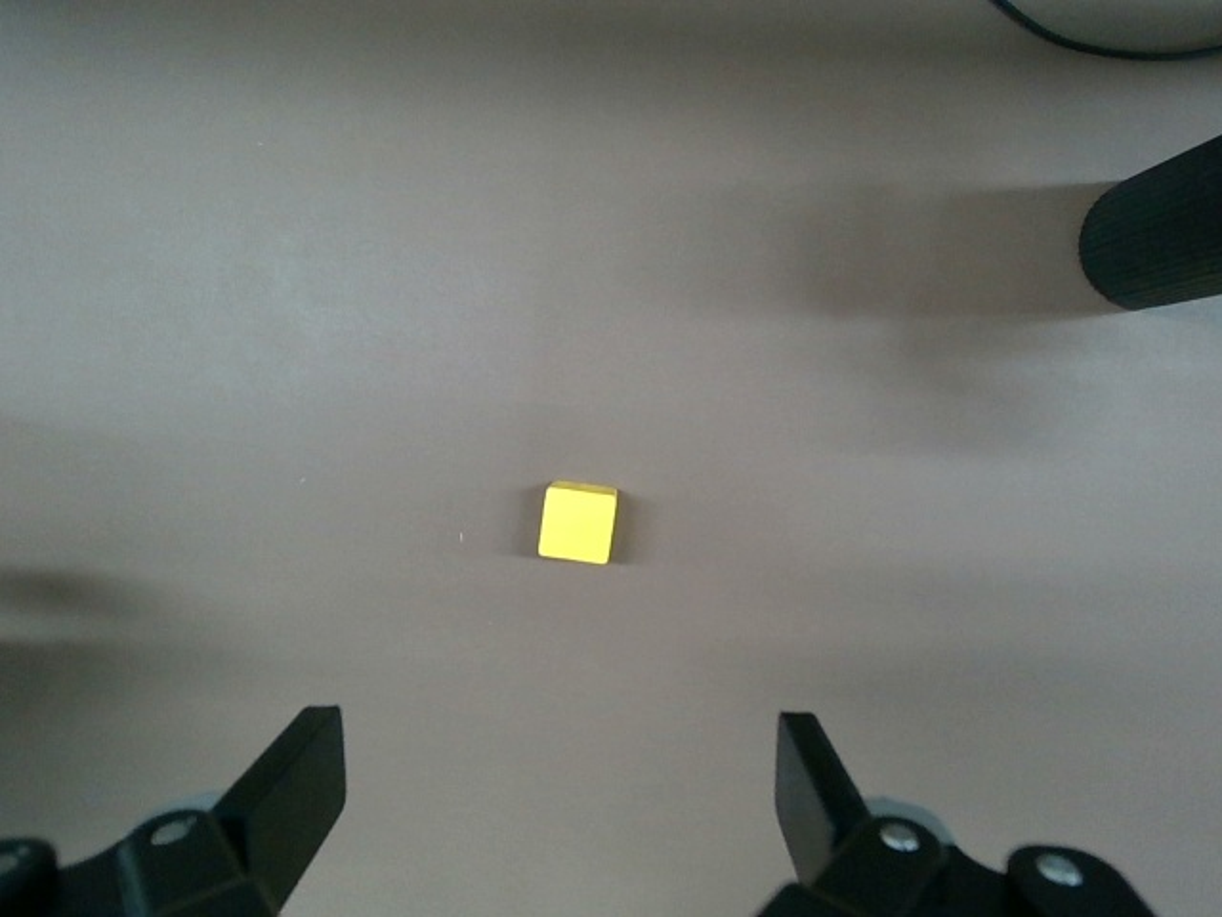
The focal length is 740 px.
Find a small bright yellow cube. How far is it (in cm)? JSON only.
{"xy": [579, 511], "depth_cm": 52.1}
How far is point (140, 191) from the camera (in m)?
0.56
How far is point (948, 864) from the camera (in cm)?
10.1
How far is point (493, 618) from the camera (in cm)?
57.7
